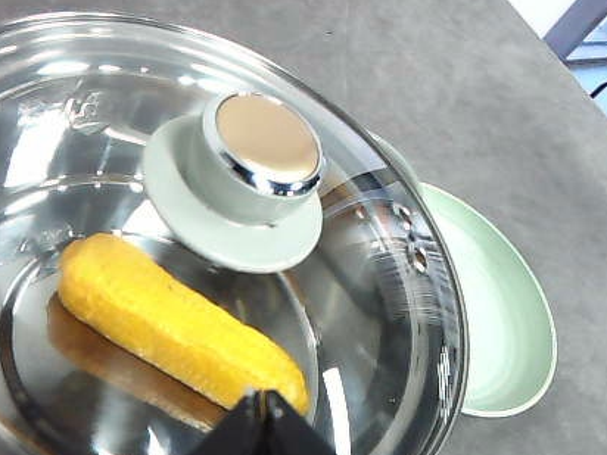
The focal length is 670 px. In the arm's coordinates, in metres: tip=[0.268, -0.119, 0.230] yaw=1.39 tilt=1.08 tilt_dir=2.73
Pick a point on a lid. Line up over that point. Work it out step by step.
Lid: pixel (162, 248)
Spot straight below the gripper: below the picture
Gap right in the picture ≈ 0.006 m
Gap up in the picture ≈ 0.161 m
Picture right, in the arm's axes = (cos(yaw), sin(yaw)) = (cos(1.39), sin(1.39)) = (0.180, 0.984)
Picture up, in the arm's axes = (-sin(yaw), cos(yaw)) = (-0.984, 0.180)
Move = gap right · picture right + gap up · picture up = 0.006 · (0.180, 0.984) + 0.161 · (-0.984, 0.180) = (-0.157, 0.035) m
Target = tip + move = (0.268, -0.119) + (-0.157, 0.035) = (0.111, -0.084) m
Distance to move = √((-0.157)² + 0.035²) = 0.161 m
Lined up before the move (within 0.02 m)? 0.161 ≥ 0.02, so no
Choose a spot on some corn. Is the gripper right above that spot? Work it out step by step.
Corn: pixel (177, 323)
Spot straight below the gripper: below the picture
Gap right in the picture ≈ 0.015 m
Gap up in the picture ≈ 0.113 m
Picture right, in the arm's axes = (cos(yaw), sin(yaw)) = (cos(1.39), sin(1.39)) = (0.180, 0.984)
Picture up, in the arm's axes = (-sin(yaw), cos(yaw)) = (-0.984, 0.180)
Move = gap right · picture right + gap up · picture up = 0.015 · (0.180, 0.984) + 0.113 · (-0.984, 0.180) = (-0.108, 0.035) m
Target = tip + move = (0.268, -0.119) + (-0.108, 0.035) = (0.160, -0.084) m
Distance to move = √((-0.108)² + 0.035²) = 0.114 m
Lined up (within 0.02 m)? 0.114 ≥ 0.02, so no
